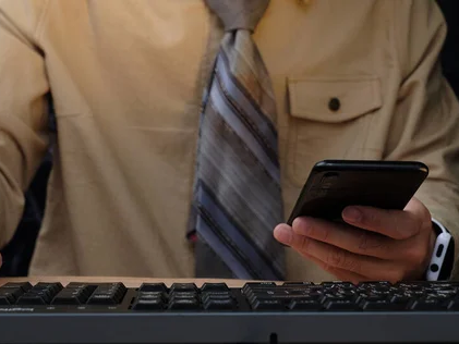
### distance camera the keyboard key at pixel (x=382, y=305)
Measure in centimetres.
66.9

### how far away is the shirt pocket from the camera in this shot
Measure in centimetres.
123.3

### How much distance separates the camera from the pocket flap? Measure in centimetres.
123.8

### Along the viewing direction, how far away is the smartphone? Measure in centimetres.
83.7

